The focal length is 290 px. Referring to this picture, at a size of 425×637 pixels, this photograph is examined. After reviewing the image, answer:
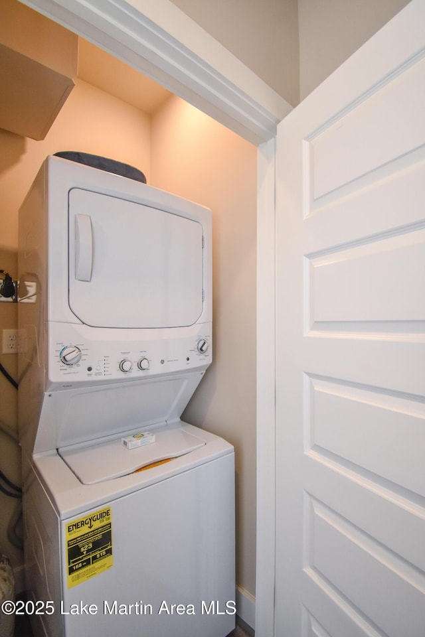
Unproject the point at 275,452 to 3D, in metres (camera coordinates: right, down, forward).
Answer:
(0.28, 0.60, 1.30)

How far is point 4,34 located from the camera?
1175mm

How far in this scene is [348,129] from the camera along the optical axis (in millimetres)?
925

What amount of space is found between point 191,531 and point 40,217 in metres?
1.49

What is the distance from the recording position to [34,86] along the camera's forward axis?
1381 millimetres

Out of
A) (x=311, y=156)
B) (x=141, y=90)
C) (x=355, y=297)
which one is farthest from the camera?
(x=141, y=90)

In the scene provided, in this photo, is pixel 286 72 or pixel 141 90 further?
pixel 141 90

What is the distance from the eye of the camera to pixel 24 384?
4.97ft

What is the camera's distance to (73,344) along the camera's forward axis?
1.13m

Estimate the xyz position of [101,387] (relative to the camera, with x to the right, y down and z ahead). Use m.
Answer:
(-0.49, 0.31, 1.29)

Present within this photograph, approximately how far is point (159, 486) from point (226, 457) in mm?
413

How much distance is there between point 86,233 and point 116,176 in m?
0.31

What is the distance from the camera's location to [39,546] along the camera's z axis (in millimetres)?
1256

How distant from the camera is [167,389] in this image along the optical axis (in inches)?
62.9

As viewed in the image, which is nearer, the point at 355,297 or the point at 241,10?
the point at 355,297

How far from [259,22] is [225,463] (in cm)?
198

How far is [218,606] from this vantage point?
1.42 metres

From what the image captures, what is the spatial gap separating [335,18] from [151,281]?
4.45 ft

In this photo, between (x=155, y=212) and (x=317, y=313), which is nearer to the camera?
(x=317, y=313)

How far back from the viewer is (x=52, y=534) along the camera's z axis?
104 cm

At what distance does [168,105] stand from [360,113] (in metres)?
1.82

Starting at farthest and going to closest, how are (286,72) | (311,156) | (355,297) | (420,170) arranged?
(286,72)
(311,156)
(355,297)
(420,170)

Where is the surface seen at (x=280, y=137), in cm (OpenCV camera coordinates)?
(28, -76, 122)
